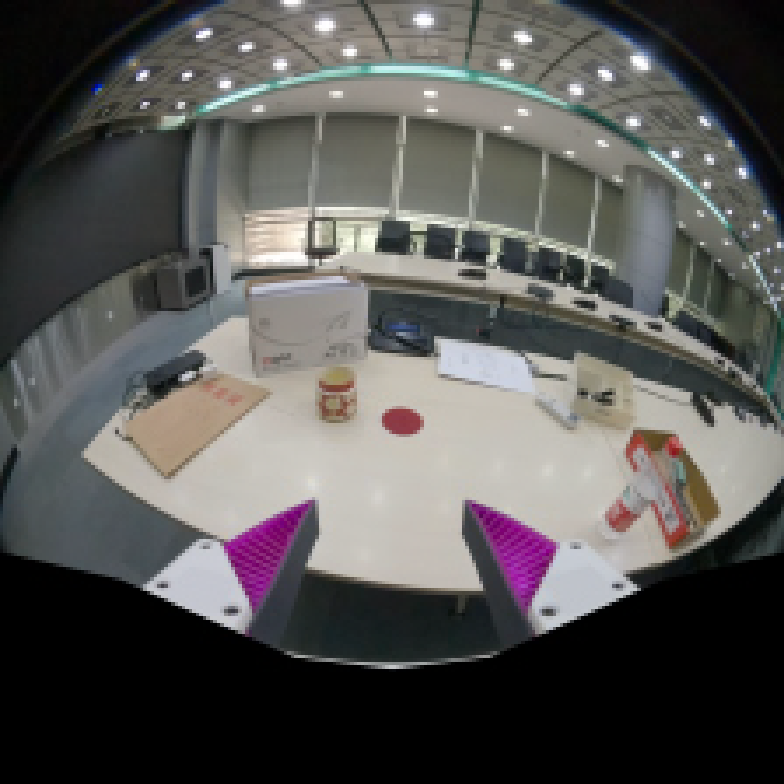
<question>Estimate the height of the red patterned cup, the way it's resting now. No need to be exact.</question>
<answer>Roughly 9 centimetres.</answer>
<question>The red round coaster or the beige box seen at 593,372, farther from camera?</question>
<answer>The beige box.</answer>
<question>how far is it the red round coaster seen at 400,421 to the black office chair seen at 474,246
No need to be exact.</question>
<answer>Roughly 485 centimetres.</answer>
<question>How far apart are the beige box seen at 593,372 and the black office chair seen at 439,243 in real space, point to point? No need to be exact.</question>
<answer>Roughly 443 centimetres.</answer>
